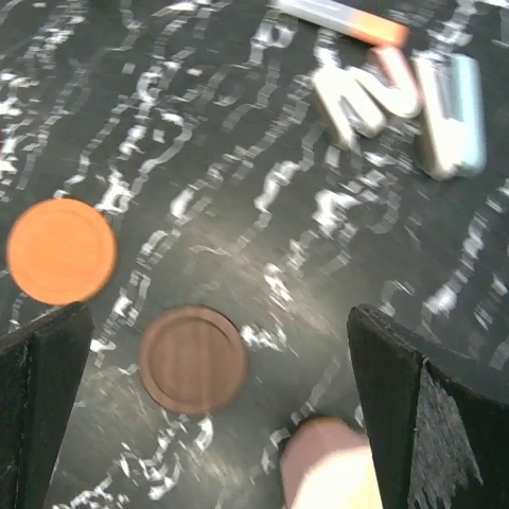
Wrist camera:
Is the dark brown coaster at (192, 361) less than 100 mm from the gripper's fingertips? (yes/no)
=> No
